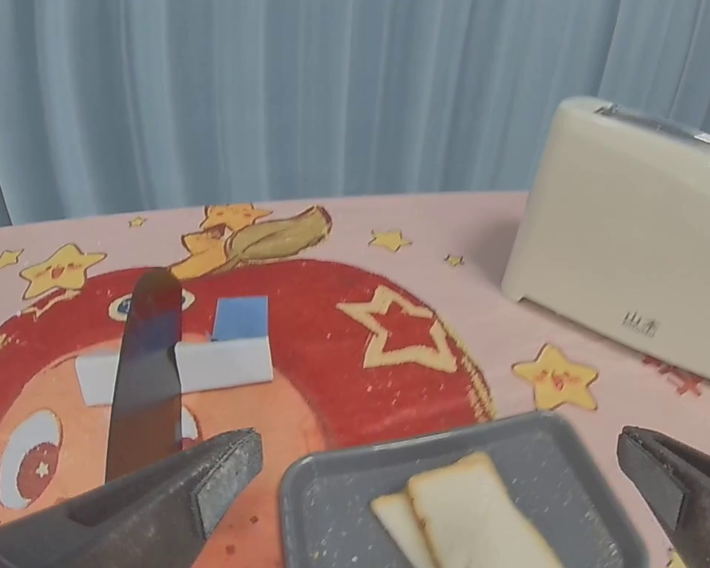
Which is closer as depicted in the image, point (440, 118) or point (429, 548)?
point (429, 548)

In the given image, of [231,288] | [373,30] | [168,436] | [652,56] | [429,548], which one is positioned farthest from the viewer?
[652,56]

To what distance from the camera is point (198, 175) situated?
87.9 cm

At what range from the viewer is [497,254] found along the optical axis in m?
0.36

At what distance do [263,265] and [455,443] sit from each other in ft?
0.71

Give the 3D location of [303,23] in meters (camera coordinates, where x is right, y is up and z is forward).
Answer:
(-0.128, 0.545, 0.714)

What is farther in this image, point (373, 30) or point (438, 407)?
point (373, 30)

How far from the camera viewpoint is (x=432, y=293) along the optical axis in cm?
30.7

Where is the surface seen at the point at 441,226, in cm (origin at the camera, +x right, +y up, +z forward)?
(9.1, 6.2, 39.9)

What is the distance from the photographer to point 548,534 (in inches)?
5.86

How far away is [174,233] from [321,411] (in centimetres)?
25.0

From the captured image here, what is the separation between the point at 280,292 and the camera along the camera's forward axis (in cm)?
30.4

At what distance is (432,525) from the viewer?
15.2cm

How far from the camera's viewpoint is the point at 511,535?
5.68 inches

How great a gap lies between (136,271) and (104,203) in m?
0.71

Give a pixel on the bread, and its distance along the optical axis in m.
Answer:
(490,555), 0.139 m

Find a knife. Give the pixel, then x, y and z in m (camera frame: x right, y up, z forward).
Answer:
(147, 379), at (-0.097, -0.045, 0.171)

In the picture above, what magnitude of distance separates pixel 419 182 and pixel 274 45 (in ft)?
1.65

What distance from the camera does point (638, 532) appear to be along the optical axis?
13.8 cm
